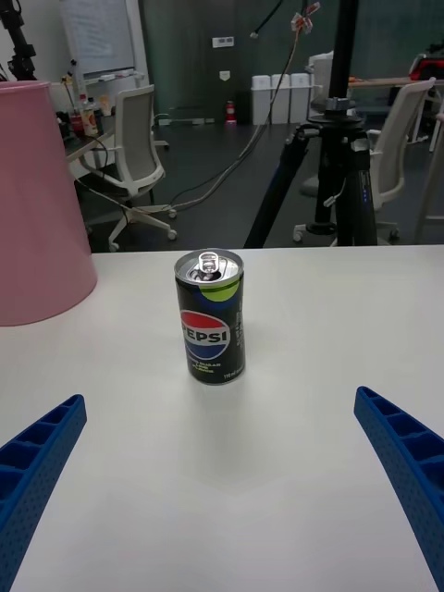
<question>How long do you think the can is?
A: 11 cm
B: 45 cm
C: 23 cm
D: 90 cm</question>
<answer>A: 11 cm</answer>
<question>Give me the width of the can, please.</question>
<answer>5 cm</answer>
